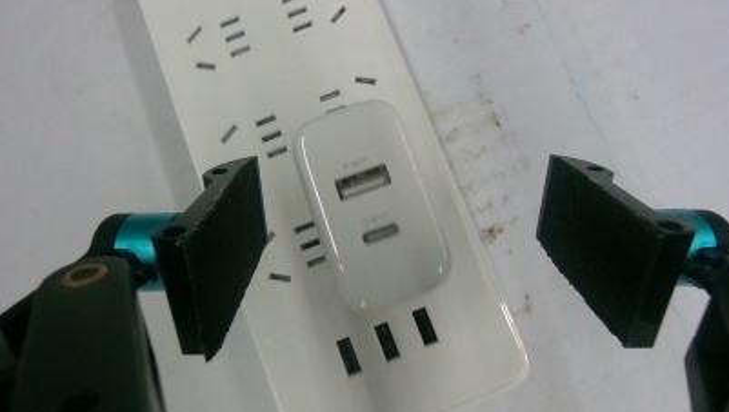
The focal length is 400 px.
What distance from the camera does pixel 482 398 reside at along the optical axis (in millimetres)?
127

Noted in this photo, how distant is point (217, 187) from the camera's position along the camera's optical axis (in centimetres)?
9.0

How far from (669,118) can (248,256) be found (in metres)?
0.18

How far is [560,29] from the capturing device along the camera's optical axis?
0.17 metres

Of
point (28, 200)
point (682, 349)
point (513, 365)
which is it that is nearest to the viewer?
point (513, 365)

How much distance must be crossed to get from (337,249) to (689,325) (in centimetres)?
14.4

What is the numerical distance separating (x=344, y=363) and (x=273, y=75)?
10.5 cm

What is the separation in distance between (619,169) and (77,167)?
235mm

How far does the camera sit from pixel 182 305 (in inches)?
2.94

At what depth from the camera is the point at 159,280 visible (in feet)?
0.26

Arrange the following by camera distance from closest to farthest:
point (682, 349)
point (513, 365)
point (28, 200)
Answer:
1. point (513, 365)
2. point (682, 349)
3. point (28, 200)

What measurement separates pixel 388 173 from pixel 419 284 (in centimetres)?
3.9

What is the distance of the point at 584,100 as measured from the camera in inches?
6.58

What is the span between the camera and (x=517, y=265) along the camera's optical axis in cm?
16.2

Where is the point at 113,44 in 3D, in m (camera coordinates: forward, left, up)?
(0.181, 0.115, 0.075)

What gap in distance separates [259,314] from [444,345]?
6.3cm

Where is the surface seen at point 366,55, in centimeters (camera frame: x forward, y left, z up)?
(14.3, -0.1, 5.5)

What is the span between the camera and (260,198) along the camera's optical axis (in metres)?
0.11

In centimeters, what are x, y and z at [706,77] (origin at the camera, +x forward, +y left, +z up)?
(16.5, -14.6, 5.5)

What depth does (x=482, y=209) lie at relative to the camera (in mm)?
165

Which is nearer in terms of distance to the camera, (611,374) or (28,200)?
(611,374)

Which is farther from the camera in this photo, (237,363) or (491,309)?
(237,363)
